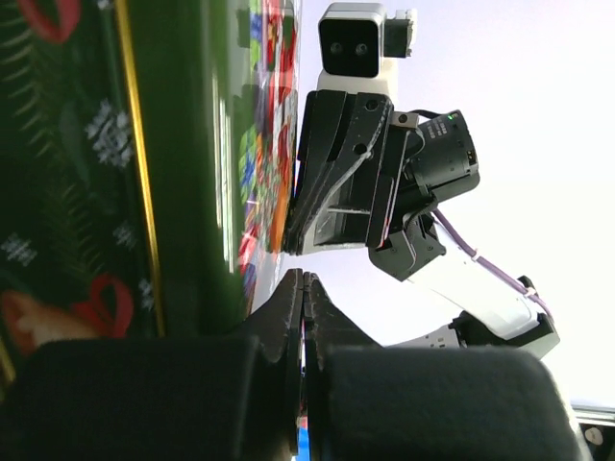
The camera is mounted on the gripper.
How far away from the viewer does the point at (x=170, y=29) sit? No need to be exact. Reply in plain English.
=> 0.06 m from the camera.
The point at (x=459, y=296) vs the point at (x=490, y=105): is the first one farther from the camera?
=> no
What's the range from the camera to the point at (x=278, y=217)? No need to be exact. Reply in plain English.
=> Maybe 0.17 m.
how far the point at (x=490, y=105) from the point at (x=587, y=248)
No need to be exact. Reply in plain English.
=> Roughly 0.36 m in a straight line.
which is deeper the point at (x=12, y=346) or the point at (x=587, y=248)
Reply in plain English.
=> The farther one is the point at (x=587, y=248).
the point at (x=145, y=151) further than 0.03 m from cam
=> yes
